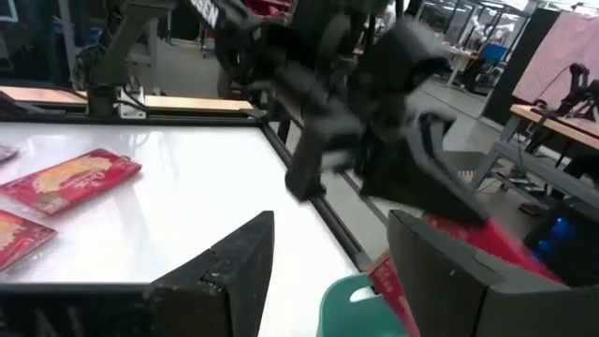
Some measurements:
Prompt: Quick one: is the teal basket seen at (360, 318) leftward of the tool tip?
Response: no

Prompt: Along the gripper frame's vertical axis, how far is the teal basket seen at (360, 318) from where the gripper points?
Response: down: 21.8 cm

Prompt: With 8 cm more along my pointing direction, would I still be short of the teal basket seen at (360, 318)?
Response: yes

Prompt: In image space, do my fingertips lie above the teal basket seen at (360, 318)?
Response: yes

